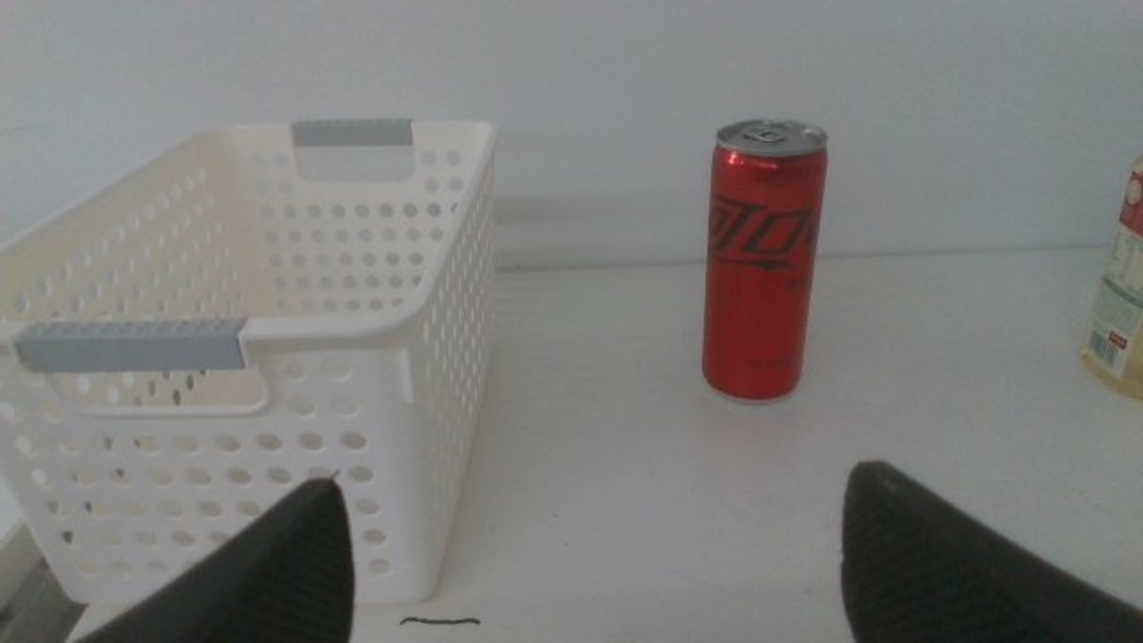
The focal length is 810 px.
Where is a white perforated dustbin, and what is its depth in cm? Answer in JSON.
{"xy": [429, 358], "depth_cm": 30.8}
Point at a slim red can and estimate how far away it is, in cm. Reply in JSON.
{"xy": [765, 259], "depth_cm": 40.8}
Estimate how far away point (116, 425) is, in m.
0.285
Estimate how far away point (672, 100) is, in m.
0.585
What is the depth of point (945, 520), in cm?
9.5
